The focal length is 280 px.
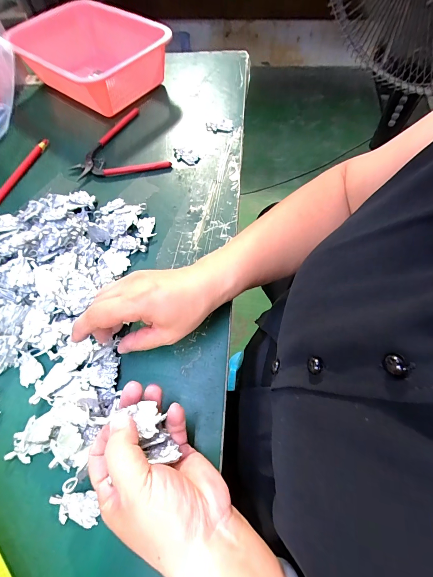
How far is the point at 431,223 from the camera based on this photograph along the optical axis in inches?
5.88

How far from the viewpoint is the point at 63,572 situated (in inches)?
8.59

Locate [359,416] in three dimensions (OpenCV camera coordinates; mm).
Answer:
(71, 63, 139)

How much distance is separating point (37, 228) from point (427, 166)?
1.248ft

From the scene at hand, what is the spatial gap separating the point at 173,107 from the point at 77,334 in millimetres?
440

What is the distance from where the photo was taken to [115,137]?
1.498 ft

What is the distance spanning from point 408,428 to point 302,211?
0.22 m

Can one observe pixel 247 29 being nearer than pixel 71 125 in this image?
No

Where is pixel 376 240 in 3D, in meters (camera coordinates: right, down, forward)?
(0.099, -0.030, 0.175)

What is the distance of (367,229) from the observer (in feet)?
0.61

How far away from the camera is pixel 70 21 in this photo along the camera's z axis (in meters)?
0.55

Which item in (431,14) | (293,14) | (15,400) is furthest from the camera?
(293,14)

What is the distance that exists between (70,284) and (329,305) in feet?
0.89

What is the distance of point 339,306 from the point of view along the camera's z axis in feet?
0.56

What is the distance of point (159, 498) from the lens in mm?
165

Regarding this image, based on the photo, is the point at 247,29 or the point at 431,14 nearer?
the point at 431,14

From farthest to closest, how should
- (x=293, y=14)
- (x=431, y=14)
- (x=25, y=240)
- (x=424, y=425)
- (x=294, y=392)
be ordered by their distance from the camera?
(x=293, y=14) → (x=431, y=14) → (x=25, y=240) → (x=294, y=392) → (x=424, y=425)

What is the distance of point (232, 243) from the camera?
292mm

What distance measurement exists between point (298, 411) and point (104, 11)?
70.0 cm

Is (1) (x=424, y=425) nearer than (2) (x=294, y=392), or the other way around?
(1) (x=424, y=425)

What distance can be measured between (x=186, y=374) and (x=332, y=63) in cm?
228.1

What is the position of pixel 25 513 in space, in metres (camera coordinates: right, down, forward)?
(-0.161, 0.189, 0.236)

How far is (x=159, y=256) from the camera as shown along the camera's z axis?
0.35 metres
